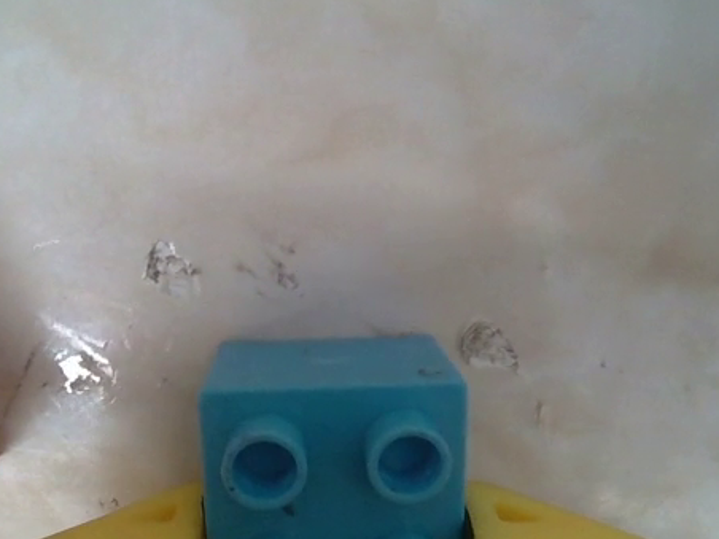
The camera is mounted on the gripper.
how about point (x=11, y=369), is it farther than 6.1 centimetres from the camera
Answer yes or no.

yes

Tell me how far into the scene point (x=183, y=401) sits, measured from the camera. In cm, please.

around 9.0 centimetres

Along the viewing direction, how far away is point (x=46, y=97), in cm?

around 8.1 centimetres

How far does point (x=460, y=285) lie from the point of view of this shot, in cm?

around 9.1 centimetres

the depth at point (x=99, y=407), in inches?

around 3.5 inches

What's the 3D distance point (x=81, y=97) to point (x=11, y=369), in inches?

around 1.6 inches

